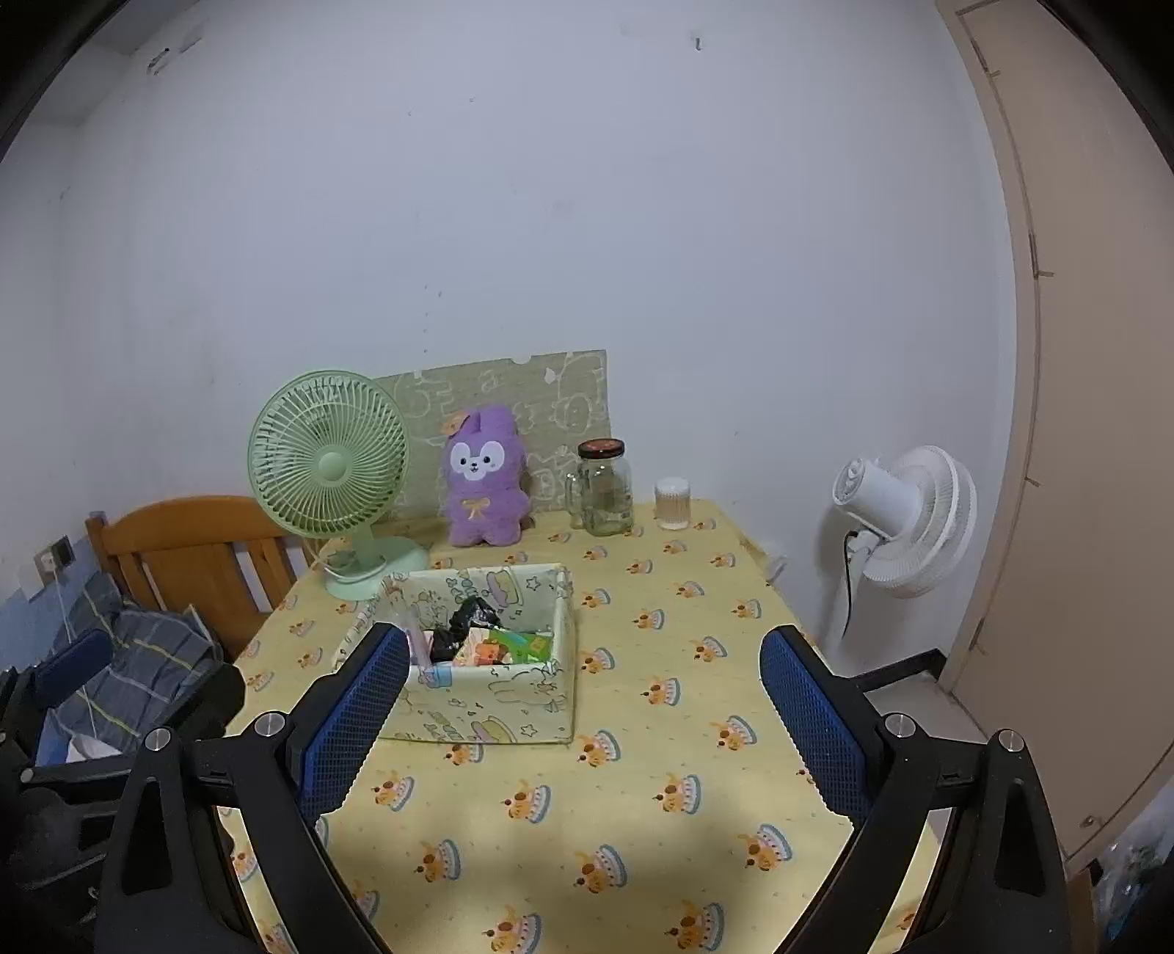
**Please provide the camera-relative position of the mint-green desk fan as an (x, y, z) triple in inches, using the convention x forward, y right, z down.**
(18.6, -11.9, -2.8)

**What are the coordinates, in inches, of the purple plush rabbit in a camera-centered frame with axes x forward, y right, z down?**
(27.0, -5.9, 0.1)

